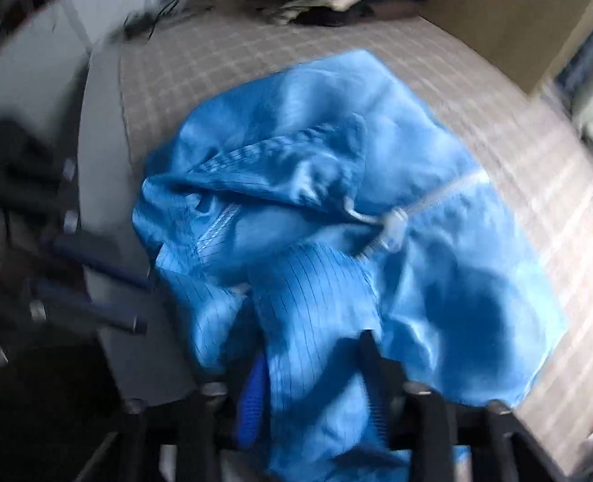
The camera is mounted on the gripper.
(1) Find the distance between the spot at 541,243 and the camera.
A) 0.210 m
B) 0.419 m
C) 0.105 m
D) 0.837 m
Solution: A
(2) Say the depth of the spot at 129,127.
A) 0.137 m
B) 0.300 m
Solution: B
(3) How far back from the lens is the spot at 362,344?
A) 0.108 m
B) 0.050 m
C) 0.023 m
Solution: A
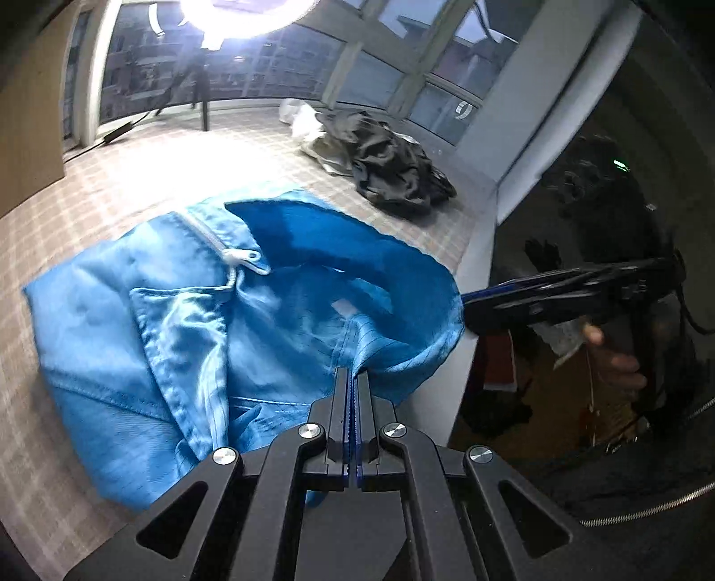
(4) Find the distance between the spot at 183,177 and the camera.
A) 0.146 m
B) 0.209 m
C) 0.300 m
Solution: C
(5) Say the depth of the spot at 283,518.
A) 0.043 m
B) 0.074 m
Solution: A
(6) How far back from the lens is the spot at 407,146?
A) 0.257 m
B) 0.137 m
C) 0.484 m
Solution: C
